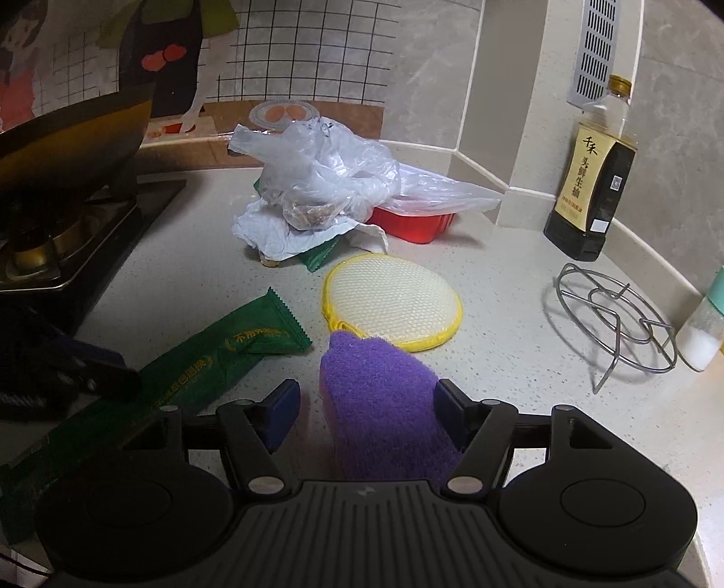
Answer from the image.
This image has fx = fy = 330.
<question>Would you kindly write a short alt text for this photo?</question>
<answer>A black gripper reaches towards a fuzzy purple item on a cluttered kitchen counter.</answer>
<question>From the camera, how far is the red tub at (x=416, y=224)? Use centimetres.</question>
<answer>34.5 cm.</answer>
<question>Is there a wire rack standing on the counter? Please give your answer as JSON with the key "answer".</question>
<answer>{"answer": "yes"}</answer>
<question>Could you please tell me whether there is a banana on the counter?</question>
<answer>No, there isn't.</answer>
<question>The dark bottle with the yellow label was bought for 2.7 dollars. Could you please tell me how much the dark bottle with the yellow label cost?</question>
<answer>2.7 dollars</answer>
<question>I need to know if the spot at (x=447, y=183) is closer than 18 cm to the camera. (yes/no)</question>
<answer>No.</answer>
